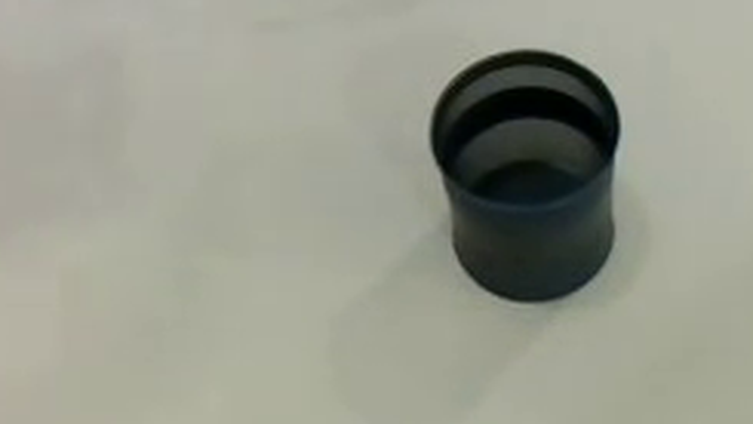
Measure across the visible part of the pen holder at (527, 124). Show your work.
Real size ≈ 12.0 cm
Edges: (525, 50), (525, 299)
Size in the image = 299 - 50 = 249 px
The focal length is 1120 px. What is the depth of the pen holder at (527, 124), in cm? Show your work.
Depth = focal length × real size / size in the image = 1120 × 12.0 / 249 = 54.0 cm
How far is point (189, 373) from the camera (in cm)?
55.7
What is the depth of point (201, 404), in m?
0.550
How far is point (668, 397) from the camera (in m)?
0.526
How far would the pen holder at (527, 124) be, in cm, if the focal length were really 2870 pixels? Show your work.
Depth = focal length × real size / size in the image = 2870 × 12.0 / 249 = 138.3 cm
